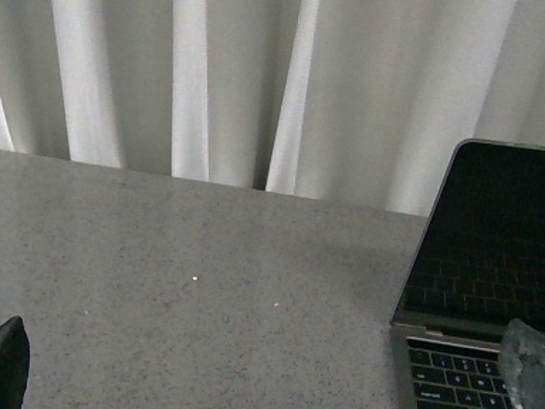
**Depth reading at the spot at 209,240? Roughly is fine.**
About 63 centimeters

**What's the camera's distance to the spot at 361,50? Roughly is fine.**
About 64 centimeters

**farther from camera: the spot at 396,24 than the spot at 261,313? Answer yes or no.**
Yes

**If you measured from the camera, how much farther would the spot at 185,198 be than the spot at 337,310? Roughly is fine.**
About 16 centimeters

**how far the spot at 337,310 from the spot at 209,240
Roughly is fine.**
About 16 centimeters

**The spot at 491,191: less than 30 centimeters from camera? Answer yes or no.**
No

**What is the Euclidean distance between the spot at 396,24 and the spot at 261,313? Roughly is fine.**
About 35 centimeters

